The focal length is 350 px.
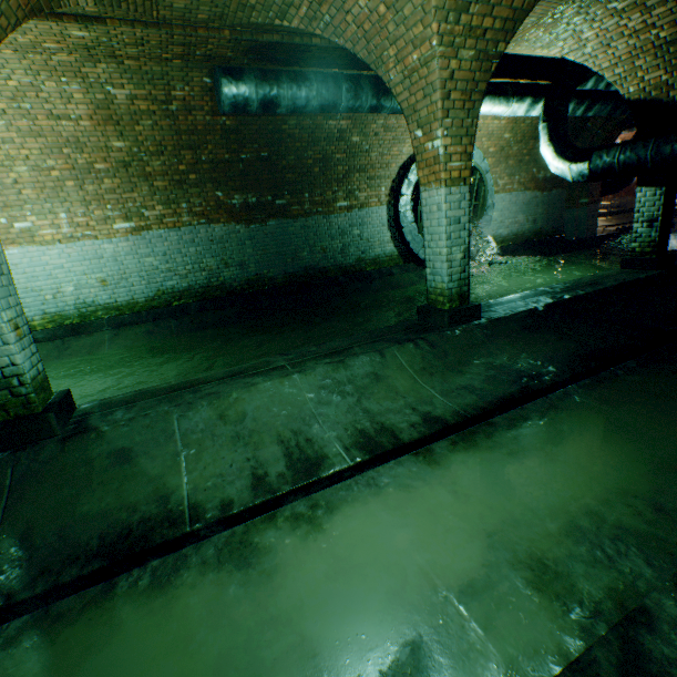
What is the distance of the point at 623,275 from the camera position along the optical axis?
6652mm

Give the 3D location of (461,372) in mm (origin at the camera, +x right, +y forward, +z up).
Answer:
(1421, 4121, -393)

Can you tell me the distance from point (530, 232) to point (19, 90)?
13367 mm

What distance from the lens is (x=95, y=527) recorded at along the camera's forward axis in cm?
252

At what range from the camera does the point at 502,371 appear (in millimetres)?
4109

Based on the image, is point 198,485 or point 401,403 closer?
point 198,485

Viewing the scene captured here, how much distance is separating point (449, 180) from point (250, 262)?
5365 mm

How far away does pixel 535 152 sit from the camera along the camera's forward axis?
11188mm

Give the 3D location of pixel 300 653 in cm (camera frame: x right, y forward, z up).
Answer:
(-19, 177, -154)

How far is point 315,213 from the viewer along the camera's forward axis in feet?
28.9

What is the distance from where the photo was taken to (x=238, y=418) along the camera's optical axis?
3446 millimetres

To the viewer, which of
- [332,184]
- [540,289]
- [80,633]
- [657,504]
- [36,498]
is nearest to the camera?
[80,633]

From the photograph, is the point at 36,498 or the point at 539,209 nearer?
the point at 36,498

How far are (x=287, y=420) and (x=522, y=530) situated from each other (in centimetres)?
208

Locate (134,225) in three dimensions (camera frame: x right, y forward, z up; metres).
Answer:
(-4.23, 7.27, 2.35)

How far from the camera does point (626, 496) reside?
8.00ft

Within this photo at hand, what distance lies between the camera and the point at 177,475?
2917mm

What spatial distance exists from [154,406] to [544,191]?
1346cm

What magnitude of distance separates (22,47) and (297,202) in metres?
5.11

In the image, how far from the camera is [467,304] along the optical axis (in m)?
5.00

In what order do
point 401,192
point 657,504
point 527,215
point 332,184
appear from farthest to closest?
point 527,215
point 401,192
point 332,184
point 657,504

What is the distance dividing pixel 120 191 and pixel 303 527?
7.41m

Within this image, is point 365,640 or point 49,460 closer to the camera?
point 365,640
